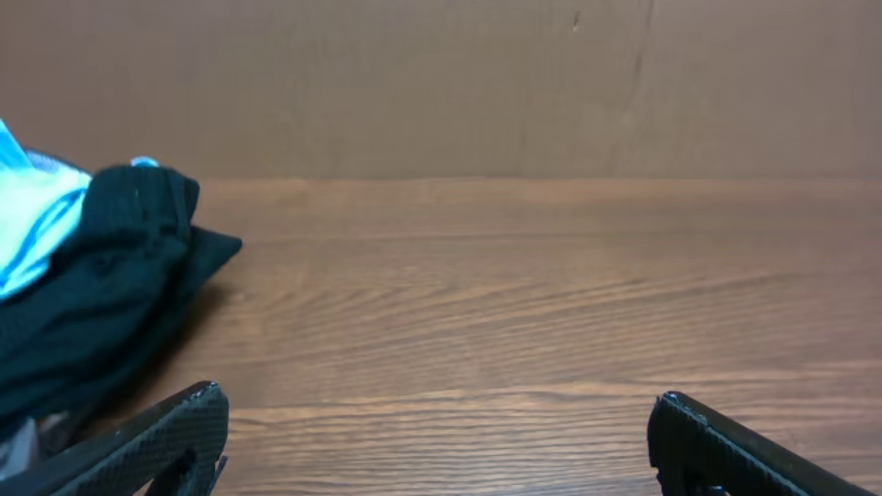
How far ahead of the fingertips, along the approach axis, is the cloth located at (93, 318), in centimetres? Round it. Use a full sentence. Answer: Projected onto the approach axis, the distance from the fingertips to the cloth located at (93, 318) comes to 12 centimetres.
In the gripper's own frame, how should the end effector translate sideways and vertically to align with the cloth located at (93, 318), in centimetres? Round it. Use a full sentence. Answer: The in-plane displacement from the gripper axis to the cloth located at (93, 318) amounts to 19 centimetres to the left and 6 centimetres down.
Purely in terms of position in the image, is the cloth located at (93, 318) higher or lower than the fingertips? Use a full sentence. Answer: The cloth located at (93, 318) is higher in the image.
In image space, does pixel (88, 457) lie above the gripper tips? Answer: No.
